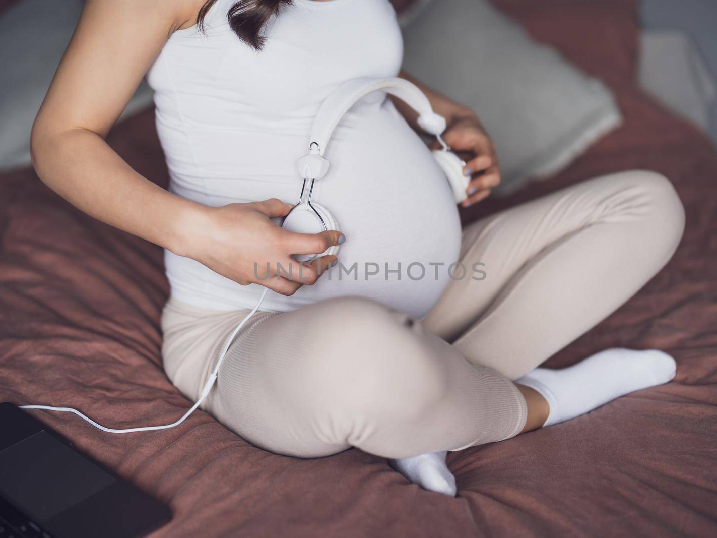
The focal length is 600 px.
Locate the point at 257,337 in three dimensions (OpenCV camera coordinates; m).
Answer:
(-0.12, 0.08, 0.70)

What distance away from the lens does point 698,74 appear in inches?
70.9

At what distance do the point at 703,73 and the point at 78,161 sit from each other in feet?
5.95

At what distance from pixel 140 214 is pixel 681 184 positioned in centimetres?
123

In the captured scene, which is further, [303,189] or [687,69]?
[687,69]

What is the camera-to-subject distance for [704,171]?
4.70 ft

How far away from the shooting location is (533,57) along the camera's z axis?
1.55 meters

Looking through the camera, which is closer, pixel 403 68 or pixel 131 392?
pixel 131 392

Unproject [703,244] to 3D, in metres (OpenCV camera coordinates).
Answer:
(0.69, -0.05, 1.18)

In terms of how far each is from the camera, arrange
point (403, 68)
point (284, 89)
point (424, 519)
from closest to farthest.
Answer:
point (424, 519) < point (284, 89) < point (403, 68)

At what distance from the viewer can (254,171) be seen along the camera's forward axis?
2.54 ft

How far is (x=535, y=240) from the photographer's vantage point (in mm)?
947

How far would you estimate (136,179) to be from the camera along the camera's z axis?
2.27 feet

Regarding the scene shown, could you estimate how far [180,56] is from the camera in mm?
746

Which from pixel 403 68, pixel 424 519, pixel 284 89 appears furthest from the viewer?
pixel 403 68

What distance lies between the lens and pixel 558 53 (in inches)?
63.2

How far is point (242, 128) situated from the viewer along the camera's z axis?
77 cm

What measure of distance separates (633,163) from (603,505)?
1070 mm

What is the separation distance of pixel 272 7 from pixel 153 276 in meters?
0.58

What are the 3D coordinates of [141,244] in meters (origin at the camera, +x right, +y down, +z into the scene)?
(-0.43, -0.05, 1.20)

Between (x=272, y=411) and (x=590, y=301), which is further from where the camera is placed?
(x=590, y=301)

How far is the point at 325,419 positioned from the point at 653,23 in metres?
1.87

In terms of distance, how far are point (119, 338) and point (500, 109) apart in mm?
1059
